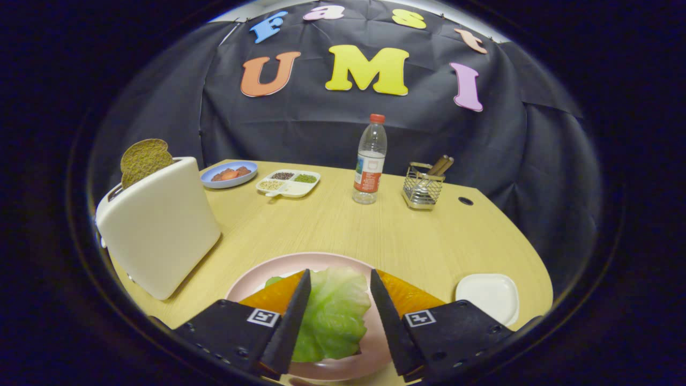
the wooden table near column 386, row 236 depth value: 31.9 cm
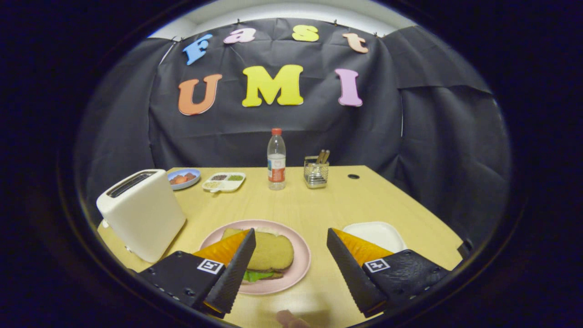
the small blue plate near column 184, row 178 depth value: 49.8 cm
